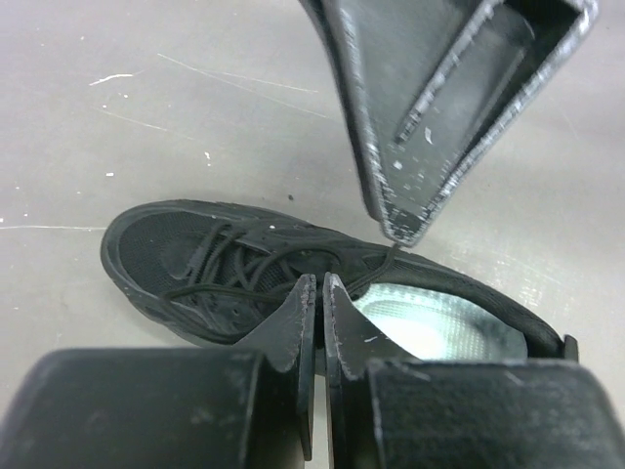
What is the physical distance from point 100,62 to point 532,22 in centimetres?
39.4

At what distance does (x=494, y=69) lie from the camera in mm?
108

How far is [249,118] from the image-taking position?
1.100 ft

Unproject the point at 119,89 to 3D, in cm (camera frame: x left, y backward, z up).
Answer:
(18.6, -35.5, 13.7)

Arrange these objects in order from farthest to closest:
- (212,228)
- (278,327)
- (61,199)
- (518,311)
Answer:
(61,199), (212,228), (518,311), (278,327)

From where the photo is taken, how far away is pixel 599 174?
0.300 meters

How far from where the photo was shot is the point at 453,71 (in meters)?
0.108

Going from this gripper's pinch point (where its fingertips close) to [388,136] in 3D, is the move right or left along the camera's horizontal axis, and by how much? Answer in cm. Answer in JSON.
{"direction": "right", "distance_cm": 2.0}

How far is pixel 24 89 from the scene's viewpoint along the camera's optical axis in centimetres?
36.2

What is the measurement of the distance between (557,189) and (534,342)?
18.5 centimetres

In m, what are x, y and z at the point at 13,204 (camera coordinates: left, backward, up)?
(0.259, -0.321, 0.026)

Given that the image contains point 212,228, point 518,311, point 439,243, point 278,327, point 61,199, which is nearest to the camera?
point 278,327

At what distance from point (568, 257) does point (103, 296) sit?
352mm

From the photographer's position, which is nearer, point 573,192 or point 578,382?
point 578,382

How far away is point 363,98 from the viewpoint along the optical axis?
11.0cm

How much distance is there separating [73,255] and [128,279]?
0.355ft

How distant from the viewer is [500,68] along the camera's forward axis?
108 mm

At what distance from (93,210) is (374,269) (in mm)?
253

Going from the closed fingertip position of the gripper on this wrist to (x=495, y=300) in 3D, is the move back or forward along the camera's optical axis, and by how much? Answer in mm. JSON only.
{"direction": "forward", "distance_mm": 28}

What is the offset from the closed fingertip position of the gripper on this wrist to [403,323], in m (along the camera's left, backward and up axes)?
(-0.049, -0.073, -0.033)

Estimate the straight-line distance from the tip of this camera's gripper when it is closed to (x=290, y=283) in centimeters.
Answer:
3.0

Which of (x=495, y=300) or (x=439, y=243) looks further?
(x=439, y=243)

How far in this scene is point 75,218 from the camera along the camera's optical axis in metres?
0.313

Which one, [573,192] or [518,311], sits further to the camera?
[573,192]

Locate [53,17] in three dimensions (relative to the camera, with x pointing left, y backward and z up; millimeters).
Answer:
(274, -391, 226)

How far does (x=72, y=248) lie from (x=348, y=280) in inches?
9.80

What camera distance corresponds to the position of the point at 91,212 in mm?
314
